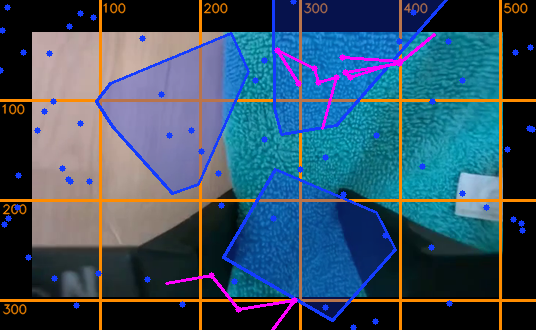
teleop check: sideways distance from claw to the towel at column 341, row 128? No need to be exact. Right 2 centimetres.
